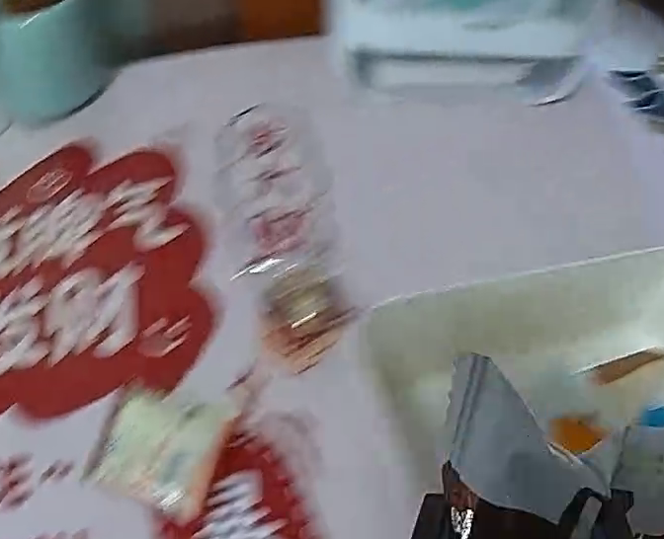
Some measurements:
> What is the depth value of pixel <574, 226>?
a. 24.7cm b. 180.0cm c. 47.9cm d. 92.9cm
c. 47.9cm
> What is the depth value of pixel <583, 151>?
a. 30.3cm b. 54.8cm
b. 54.8cm
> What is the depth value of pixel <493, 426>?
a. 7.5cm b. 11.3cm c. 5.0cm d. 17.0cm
b. 11.3cm
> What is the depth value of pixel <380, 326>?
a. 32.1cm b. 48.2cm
a. 32.1cm
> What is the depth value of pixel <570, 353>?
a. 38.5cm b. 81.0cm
a. 38.5cm
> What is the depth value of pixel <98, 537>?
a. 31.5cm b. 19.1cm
a. 31.5cm
